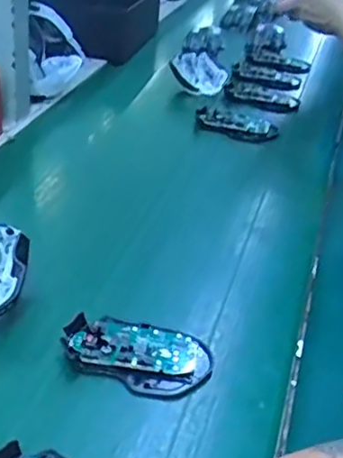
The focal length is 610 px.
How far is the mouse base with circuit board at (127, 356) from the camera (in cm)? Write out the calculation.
Edge pixels: (60, 340), (211, 375)
Real size ≈ 12.3 cm
Size in pixels = √((211 − 60)² + (375 − 340)²) = 155 px
Depth = focal length × real size ÷ size in pixels = 610 × 12.3 ÷ 155 = 48.4 cm
